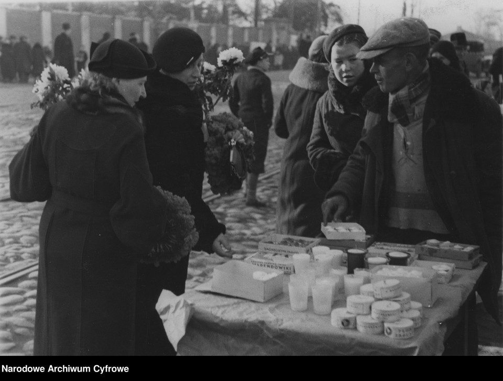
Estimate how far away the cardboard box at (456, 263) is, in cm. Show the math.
Edge pixels: (418, 259), (481, 258)
True span ≈ 27.5 cm
Apparent span = √((481 − 418)² + (259 − 258)²) = 63 px
Focal length ≈ 590 px
Distance = focal length × true span / apparent span = 590 × 27.5 / 63 = 257.5 cm
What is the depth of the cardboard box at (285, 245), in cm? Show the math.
Edge pixels: (261, 239), (316, 245)
True span ≈ 25.0 cm
Apparent span = √((316 − 261)² + (245 − 239)²) = 55 px
Distance = focal length × true span / apparent span = 590 × 25.0 / 55 = 268.2 cm
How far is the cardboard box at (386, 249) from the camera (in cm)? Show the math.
Edge pixels: (367, 250), (417, 255)
True span ≈ 23.0 cm
Apparent span = √((417 − 367)² + (255 − 250)²) = 50 px
Distance = focal length × true span / apparent span = 590 × 23.0 / 50 = 271.4 cm
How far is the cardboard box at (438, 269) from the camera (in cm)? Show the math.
Edge pixels: (415, 262), (455, 267)
True span ≈ 16.0 cm
Apparent span = √((455 − 415)² + (267 − 262)²) = 40 px
Distance = focal length × true span / apparent span = 590 × 16.0 / 40 = 236.0 cm
